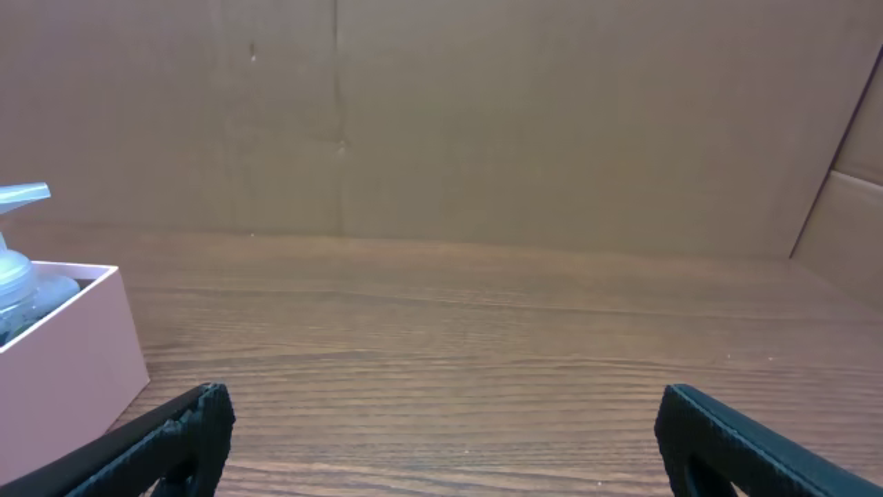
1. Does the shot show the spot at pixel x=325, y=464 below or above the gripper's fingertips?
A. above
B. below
B
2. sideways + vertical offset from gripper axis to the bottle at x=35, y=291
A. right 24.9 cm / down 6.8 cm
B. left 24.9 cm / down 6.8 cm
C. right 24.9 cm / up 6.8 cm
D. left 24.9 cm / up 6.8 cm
B
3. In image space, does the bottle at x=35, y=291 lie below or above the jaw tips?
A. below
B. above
B
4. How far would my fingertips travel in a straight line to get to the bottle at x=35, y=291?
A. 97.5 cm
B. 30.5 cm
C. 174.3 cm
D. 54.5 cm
B
